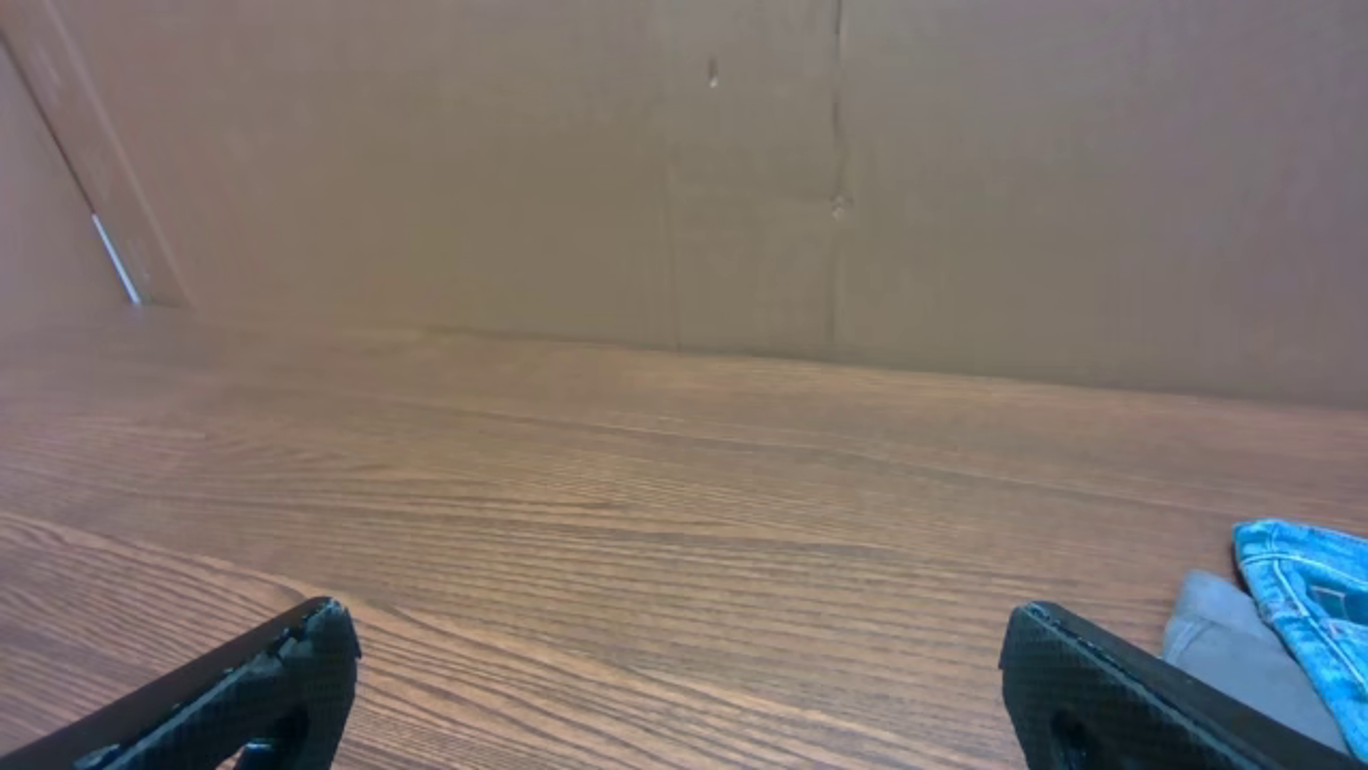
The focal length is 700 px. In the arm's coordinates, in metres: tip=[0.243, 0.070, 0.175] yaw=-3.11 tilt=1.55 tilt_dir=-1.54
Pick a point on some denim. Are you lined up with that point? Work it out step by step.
Denim: pixel (1304, 563)
Spot straight below the gripper: below the picture
Offset right in the picture ≈ 0.295 m
Offset up in the picture ≈ 0.194 m
Picture right, in the arm's axes = (cos(yaw), sin(yaw)) = (cos(-3.11), sin(-3.11)) = (-1.000, -0.032)
Picture up, in the arm's axes = (-sin(yaw), cos(yaw)) = (0.032, -1.000)
Move = offset right · picture right + offset up · picture up = 0.295 · (-1.000, -0.032) + 0.194 · (0.032, -1.000) = (-0.289, -0.203) m
New position = tip + move = (0.243, 0.070) + (-0.289, -0.203) = (-0.046, -0.133) m
Length of the move = √((-0.289)² + (-0.203)²) = 0.353 m
Lined up (within 0.02 m)? 0.353 ≥ 0.02, so no
